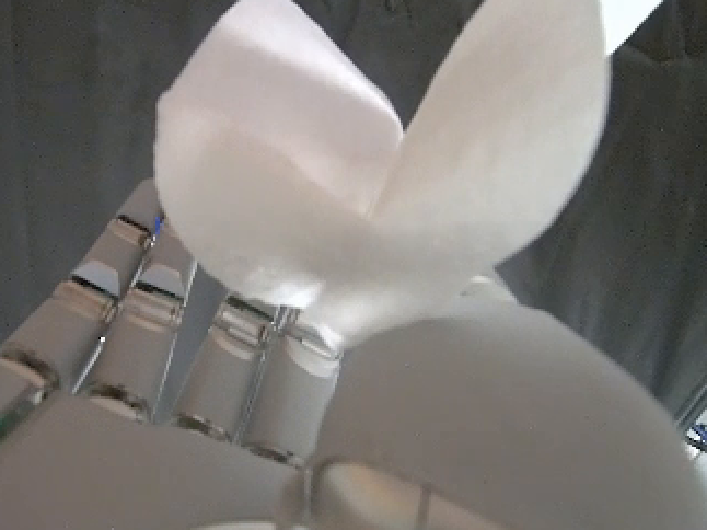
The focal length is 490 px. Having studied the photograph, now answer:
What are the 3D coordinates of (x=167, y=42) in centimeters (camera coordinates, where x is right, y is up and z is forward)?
(-21.7, 23.8, 55.2)

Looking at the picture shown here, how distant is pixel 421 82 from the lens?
64.4cm

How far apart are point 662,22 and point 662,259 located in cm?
31.7

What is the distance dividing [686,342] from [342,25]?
2.502 ft

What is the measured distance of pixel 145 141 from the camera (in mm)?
585

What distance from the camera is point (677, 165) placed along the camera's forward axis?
81.8 cm

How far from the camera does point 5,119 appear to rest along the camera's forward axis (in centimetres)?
53.2

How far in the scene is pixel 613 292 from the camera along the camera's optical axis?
0.885m

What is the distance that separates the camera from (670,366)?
985 millimetres

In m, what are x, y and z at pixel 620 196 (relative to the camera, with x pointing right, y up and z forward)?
(0.356, 0.083, 0.816)

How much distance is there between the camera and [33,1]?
0.498 metres

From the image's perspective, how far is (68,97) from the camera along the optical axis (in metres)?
0.543

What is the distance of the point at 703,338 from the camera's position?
971 mm

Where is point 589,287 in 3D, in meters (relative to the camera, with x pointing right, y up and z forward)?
(0.346, -0.039, 0.870)

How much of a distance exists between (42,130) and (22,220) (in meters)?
0.120
